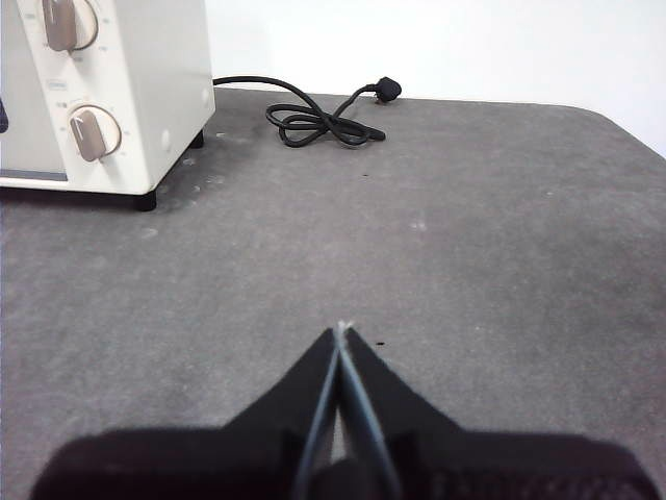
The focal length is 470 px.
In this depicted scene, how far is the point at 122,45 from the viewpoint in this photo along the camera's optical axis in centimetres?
30.8

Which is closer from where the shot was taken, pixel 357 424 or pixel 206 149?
pixel 357 424

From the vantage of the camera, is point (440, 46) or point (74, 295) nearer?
point (74, 295)

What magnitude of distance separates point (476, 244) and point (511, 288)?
5.8cm

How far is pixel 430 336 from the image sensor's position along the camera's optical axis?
29.8cm

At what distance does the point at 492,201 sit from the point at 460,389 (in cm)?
23.9

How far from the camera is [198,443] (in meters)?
0.055

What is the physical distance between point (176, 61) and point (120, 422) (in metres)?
0.294

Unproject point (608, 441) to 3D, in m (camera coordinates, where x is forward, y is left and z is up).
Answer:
(0.242, -0.137, -0.099)

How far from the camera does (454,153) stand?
0.551 m

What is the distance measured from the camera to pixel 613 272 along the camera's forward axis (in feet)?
1.200

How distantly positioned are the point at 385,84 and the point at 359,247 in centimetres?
36.7

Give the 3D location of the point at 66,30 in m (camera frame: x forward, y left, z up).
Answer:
(0.293, 0.172, 0.136)

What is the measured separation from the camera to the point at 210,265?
0.345 metres

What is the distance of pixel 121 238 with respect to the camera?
366 millimetres

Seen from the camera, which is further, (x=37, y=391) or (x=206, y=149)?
(x=206, y=149)

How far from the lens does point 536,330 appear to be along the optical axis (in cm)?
30.8
